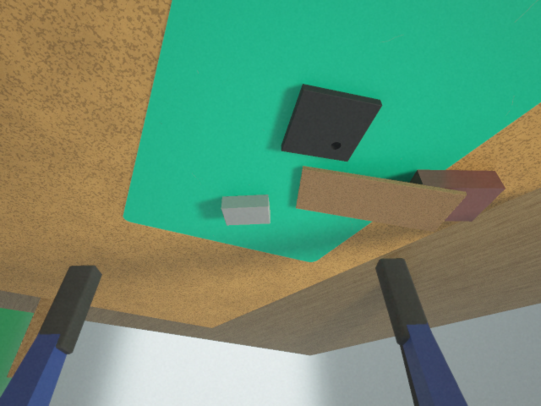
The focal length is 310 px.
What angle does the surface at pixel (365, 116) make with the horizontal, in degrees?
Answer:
0
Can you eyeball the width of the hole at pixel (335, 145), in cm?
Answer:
1
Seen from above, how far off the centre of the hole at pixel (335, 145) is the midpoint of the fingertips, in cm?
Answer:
13
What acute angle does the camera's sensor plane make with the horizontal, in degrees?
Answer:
54
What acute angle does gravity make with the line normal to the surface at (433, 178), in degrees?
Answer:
90
